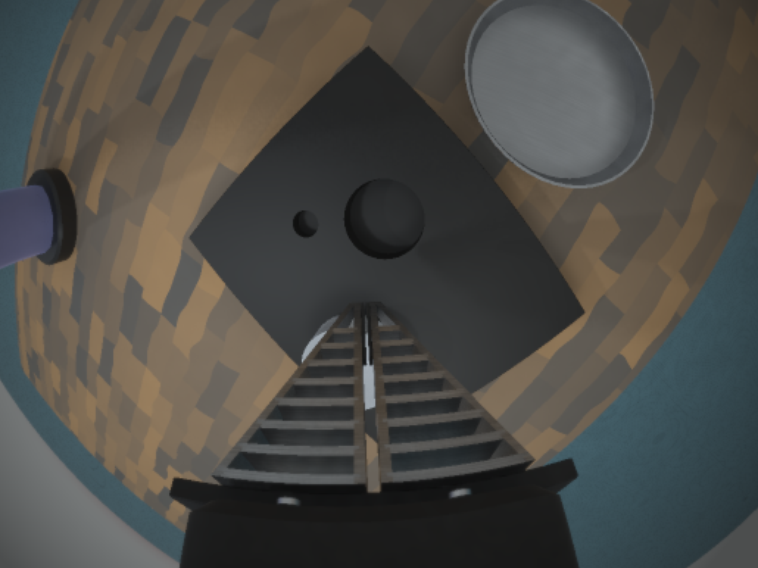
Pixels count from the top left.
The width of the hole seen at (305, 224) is 14 mm.
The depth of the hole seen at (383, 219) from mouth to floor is 13 mm.
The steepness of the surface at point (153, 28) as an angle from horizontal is 0 degrees.
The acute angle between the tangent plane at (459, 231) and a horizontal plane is 0 degrees.
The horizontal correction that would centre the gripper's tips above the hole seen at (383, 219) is 27 mm.
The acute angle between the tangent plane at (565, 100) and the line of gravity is 90 degrees.
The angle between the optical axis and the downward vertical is 20 degrees.
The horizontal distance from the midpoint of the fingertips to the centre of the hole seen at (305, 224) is 45 mm.
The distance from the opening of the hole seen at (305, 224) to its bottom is 8 mm.
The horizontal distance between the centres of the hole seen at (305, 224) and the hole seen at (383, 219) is 39 mm.
